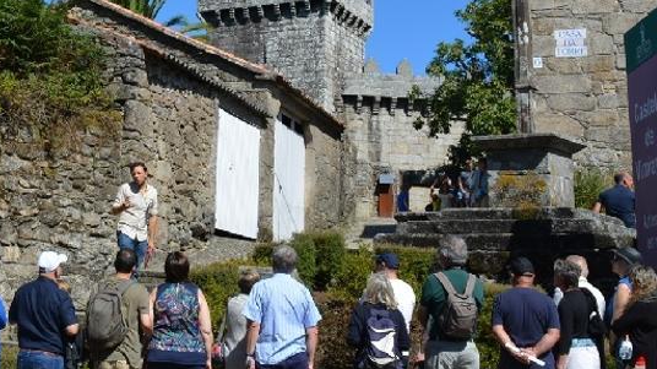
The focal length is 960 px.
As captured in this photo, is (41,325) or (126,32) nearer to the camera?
(41,325)

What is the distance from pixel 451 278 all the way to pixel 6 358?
3883 millimetres

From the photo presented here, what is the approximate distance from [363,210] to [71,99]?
751 inches

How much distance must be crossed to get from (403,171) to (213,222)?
705 inches

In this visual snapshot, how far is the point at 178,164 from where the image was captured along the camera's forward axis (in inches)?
549

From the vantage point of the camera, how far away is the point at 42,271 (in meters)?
6.65

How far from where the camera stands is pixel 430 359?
7064mm

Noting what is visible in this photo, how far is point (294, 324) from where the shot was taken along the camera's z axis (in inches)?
267

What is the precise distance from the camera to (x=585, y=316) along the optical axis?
23.2 feet

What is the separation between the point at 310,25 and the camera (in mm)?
34159

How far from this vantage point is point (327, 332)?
876cm

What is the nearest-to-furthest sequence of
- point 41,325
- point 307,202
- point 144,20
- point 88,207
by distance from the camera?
point 41,325 → point 88,207 → point 144,20 → point 307,202

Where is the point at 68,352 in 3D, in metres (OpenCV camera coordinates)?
(-1.84, 1.19, 6.68)

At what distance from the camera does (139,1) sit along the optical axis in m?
29.5

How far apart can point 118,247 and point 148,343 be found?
467 centimetres

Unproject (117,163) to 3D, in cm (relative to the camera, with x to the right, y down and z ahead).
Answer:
(-267, -26, 1195)

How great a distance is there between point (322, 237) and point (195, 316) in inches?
264

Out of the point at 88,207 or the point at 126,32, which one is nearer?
the point at 88,207

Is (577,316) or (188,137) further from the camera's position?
(188,137)

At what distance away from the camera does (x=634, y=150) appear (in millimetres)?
8949

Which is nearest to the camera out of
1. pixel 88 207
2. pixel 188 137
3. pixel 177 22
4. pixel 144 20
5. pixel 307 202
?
pixel 88 207

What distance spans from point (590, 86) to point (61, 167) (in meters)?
9.09

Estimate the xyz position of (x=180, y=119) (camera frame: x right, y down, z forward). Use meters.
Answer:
(-2.18, -0.96, 14.05)
